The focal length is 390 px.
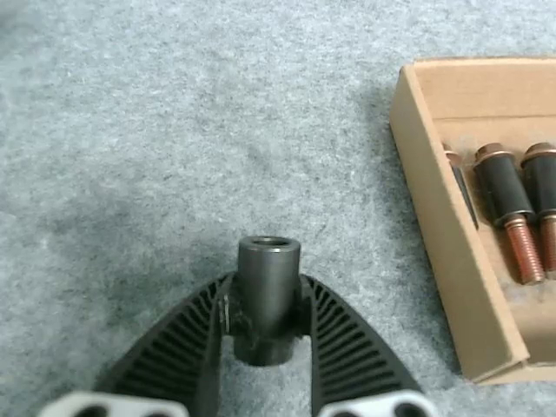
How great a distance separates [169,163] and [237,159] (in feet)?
0.121

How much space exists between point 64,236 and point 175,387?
0.452 feet

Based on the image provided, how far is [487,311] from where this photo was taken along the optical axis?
0.135 metres

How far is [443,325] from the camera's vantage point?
6.69 inches

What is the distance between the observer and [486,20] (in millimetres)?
308

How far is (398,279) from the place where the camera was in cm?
18.1

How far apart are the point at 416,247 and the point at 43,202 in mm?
187

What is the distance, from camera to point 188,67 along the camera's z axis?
262 mm

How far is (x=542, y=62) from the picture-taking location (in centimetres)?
21.5

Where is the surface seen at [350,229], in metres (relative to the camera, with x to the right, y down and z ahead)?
(0.031, 0.010, 0.195)

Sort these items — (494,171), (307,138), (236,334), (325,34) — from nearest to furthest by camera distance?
(236,334), (494,171), (307,138), (325,34)

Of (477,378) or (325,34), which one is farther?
(325,34)

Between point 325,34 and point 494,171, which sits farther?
point 325,34

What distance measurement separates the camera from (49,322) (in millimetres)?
165

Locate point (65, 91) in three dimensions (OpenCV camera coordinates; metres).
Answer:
(-0.138, -0.073, 0.245)

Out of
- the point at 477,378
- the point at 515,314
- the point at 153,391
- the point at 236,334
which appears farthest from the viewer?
the point at 515,314

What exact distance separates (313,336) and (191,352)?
0.030m

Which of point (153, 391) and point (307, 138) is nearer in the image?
point (153, 391)

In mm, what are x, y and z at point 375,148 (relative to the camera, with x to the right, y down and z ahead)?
(51, -35, 227)

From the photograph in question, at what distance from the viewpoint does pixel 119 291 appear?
0.567ft

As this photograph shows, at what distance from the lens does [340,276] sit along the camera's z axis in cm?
18.0

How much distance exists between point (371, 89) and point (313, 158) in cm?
7.3
